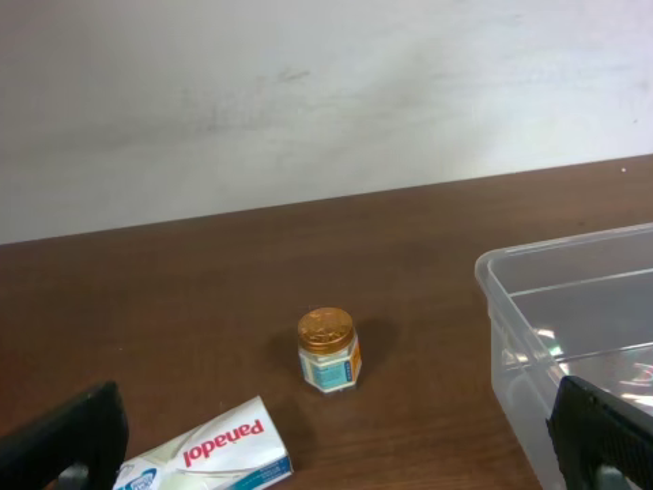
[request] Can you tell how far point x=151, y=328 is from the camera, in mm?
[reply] Estimated at 430 mm.
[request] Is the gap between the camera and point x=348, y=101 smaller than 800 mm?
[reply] yes
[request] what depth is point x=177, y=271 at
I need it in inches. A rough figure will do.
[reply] 21 in, roughly.
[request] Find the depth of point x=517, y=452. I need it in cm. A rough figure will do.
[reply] Looks like 26 cm.
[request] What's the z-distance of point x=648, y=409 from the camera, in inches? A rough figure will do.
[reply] Its depth is about 10 in.
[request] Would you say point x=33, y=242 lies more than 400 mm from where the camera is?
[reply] yes
